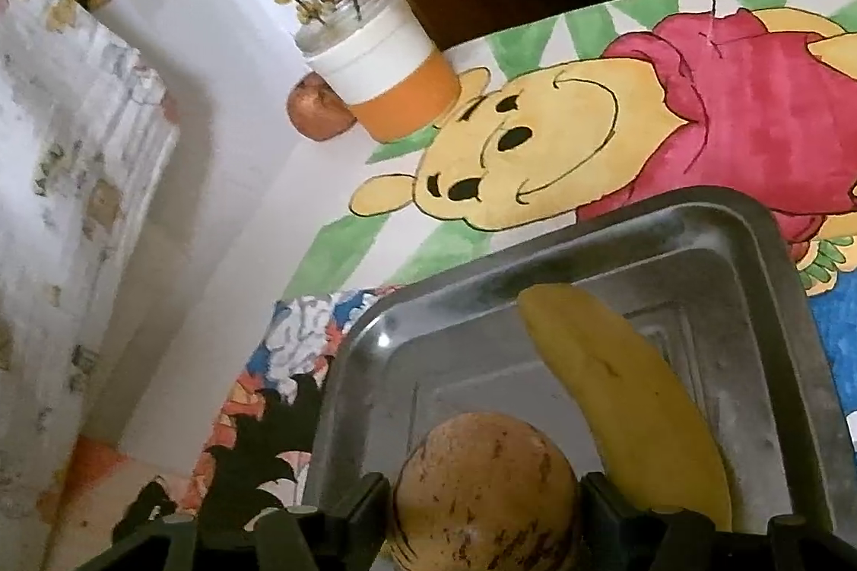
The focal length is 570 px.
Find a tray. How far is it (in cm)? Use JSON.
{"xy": [699, 269], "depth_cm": 20.2}
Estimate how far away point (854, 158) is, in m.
0.199
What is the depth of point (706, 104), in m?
0.261
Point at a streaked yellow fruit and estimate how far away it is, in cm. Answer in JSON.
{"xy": [658, 448], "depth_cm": 14.5}
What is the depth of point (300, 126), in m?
0.445
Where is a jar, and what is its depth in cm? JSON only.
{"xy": [374, 56], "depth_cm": 33.4}
